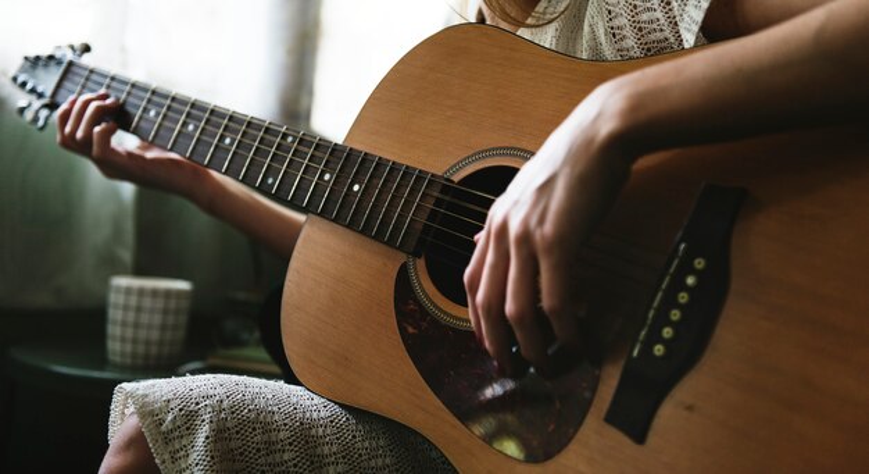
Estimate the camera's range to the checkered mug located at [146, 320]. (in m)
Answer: 1.259
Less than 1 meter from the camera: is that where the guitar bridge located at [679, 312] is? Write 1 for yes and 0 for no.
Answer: 1
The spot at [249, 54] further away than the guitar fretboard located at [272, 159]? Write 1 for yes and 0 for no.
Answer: 1
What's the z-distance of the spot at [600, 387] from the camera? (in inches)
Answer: 29.6
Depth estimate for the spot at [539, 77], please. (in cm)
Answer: 84.3
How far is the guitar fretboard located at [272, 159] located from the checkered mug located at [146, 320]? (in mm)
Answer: 387
